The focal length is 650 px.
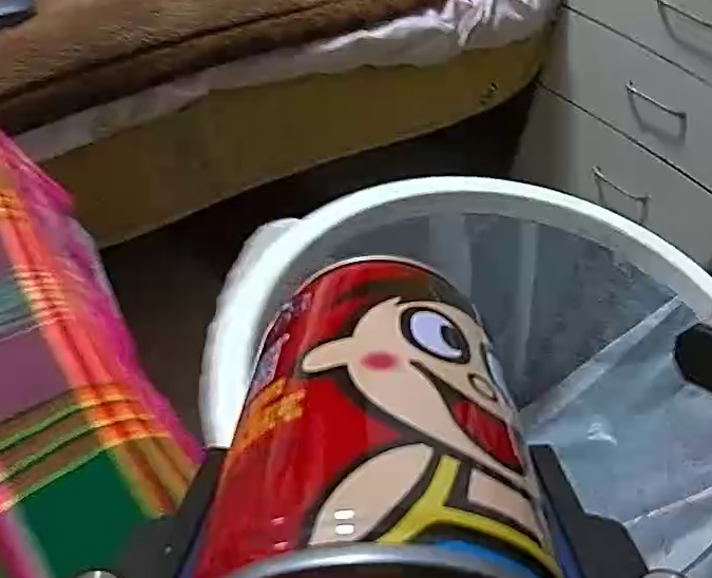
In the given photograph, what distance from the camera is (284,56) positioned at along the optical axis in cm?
63.6

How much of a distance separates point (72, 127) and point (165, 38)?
0.12 m

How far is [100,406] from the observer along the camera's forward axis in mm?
200

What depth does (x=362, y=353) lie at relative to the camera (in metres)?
0.10

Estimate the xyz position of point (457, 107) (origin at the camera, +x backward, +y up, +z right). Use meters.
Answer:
(-0.868, 0.252, 0.139)

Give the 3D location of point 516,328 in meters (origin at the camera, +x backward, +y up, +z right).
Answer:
(-0.358, -0.022, 0.090)

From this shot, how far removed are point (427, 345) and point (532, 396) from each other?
29.5 centimetres

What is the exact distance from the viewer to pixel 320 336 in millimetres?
110

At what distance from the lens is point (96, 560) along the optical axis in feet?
0.54

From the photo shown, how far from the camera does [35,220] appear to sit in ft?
0.90

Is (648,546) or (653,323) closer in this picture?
(648,546)

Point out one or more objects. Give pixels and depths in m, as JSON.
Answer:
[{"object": "red cartoon-faced can", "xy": [386, 467], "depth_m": 0.077}]

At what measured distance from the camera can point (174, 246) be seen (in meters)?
0.87

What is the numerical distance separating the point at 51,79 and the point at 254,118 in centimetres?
23.2

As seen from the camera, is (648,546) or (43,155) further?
(43,155)

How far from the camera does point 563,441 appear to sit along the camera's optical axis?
34.8cm

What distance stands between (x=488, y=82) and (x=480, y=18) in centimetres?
11.6
